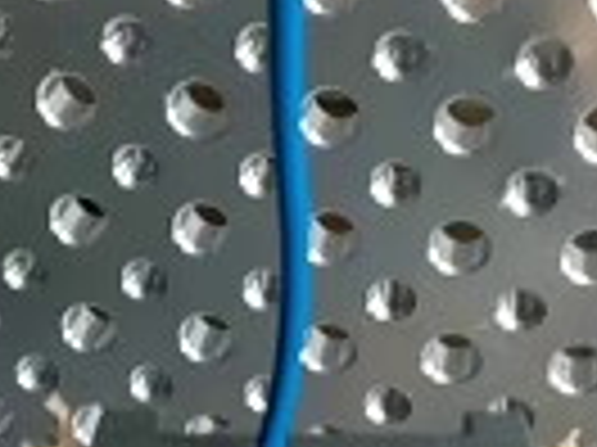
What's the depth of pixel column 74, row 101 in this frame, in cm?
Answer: 21.0
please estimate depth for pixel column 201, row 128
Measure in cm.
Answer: 20.8
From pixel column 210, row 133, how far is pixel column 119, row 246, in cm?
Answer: 2.5
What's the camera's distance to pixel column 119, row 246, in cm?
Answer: 21.7
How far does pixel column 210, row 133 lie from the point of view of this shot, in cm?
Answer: 20.8
